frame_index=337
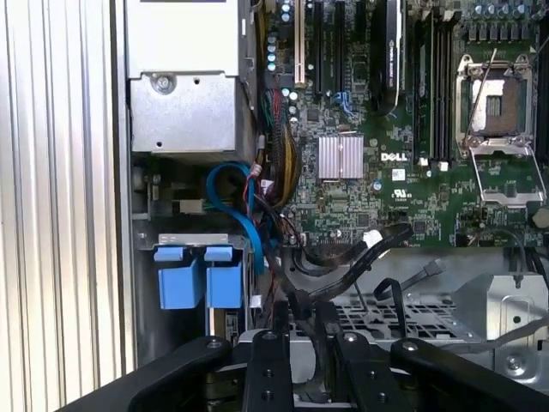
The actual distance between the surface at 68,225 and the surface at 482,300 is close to 41 cm.
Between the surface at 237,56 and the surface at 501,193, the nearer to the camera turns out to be the surface at 237,56.
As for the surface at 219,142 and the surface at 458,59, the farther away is the surface at 458,59.
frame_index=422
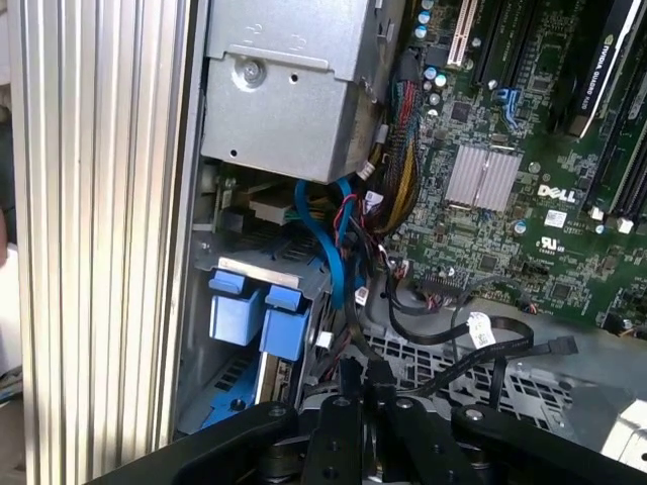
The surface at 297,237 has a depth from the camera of 27 cm.
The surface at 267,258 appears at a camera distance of 22 cm.
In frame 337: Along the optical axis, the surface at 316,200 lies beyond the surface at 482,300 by 7 cm.
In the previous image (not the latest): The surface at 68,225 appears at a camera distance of 37 cm.
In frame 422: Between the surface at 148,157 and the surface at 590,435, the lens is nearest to the surface at 148,157.
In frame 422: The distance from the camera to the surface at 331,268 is 24 cm.
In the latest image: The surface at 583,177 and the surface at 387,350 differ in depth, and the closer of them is the surface at 583,177.
